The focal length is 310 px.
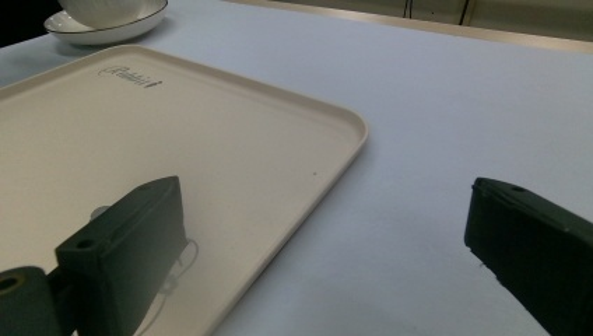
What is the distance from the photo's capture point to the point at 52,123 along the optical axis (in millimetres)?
296

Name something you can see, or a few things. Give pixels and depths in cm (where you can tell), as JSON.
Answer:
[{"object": "plate", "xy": [105, 32], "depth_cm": 41.5}, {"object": "tray", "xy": [139, 126], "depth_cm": 28.1}, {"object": "bowl", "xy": [112, 11]}]

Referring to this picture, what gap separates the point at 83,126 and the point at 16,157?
5.6 centimetres

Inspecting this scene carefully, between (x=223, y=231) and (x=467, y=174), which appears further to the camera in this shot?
(x=467, y=174)

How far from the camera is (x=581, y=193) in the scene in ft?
0.634

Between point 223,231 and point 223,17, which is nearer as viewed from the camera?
point 223,231

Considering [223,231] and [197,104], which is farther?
[197,104]

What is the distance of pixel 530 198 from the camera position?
0.076 meters

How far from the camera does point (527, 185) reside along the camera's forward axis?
0.201 meters

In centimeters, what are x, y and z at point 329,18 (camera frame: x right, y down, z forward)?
(5.1, -22.6, 46.1)

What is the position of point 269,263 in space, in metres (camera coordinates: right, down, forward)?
(-0.015, 0.055, 0.174)

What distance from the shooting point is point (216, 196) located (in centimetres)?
21.1

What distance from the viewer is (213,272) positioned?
17.1 centimetres

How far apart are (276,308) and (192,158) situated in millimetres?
138

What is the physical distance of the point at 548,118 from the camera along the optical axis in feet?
0.821

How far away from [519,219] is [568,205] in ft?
0.532

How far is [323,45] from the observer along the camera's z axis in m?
0.387

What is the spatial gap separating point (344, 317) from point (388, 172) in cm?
10.7
